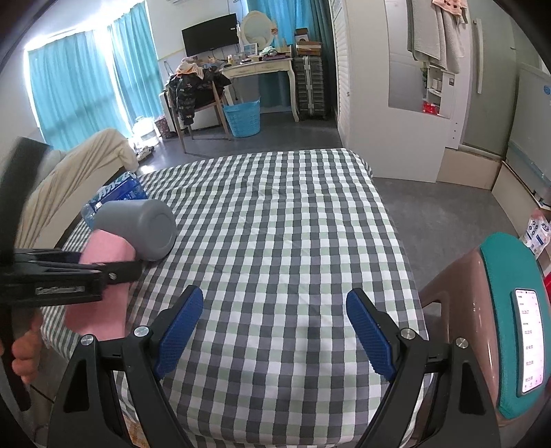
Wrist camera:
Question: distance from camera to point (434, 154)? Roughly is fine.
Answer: ~0.93 m

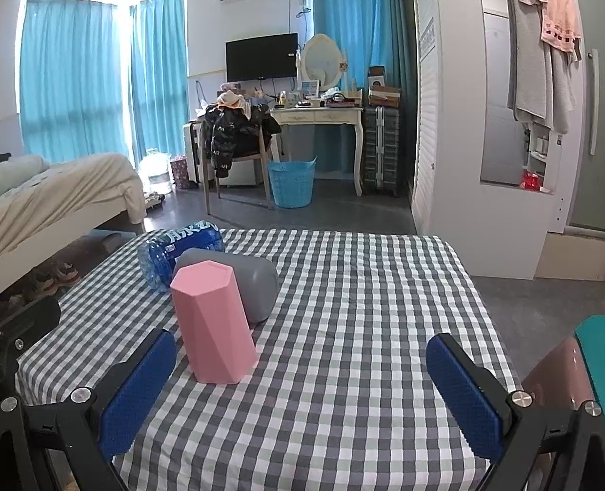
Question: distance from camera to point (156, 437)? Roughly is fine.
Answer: ~0.18 m

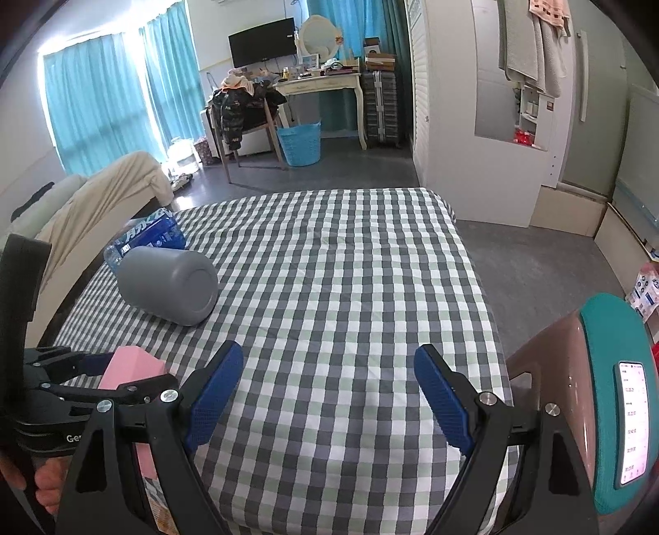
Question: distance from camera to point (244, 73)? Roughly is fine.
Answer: ~1.86 m

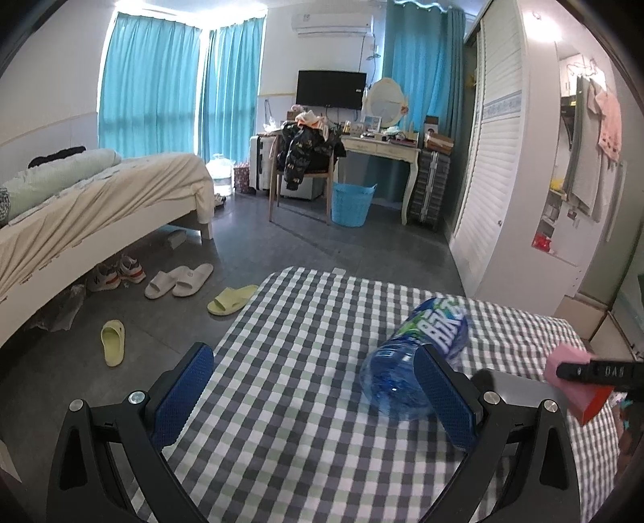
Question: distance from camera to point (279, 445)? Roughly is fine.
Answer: ~0.15 m

